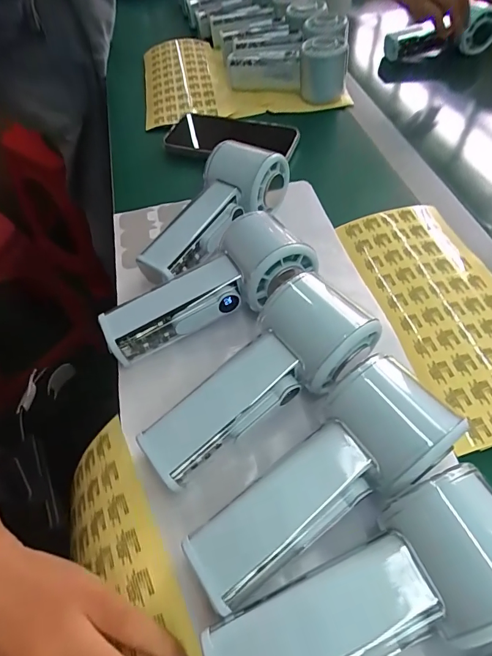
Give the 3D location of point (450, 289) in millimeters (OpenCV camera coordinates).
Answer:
(163, -31, 322)

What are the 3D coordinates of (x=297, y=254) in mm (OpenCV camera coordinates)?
(35, -50, 276)

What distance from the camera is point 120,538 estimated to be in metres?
0.229

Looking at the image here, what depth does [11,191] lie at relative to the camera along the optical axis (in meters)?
1.144

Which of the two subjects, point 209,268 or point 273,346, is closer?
point 273,346

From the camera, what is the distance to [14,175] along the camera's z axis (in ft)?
3.594

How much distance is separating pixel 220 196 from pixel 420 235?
0.589 feet

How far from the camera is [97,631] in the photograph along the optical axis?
7.29 inches

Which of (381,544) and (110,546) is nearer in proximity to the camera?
(381,544)

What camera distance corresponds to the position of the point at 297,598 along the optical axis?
18.7 cm

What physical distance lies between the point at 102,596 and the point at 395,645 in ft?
0.446

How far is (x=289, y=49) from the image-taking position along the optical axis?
0.526 m

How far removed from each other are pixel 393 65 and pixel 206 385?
2.078 feet

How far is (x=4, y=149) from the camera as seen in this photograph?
1034mm

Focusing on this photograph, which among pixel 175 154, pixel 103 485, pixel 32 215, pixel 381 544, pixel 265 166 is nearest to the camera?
pixel 381 544

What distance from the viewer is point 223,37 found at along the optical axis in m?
0.592

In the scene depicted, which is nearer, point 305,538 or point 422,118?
point 305,538

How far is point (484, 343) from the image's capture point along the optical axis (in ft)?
0.955

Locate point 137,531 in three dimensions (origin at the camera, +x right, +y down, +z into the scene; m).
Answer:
(-0.062, 0.115, 0.229)

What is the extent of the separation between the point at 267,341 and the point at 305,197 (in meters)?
0.195

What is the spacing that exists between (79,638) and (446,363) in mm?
267

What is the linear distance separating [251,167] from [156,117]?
27.7cm

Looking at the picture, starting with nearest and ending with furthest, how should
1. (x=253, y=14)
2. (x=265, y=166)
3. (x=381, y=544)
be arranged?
1. (x=381, y=544)
2. (x=265, y=166)
3. (x=253, y=14)
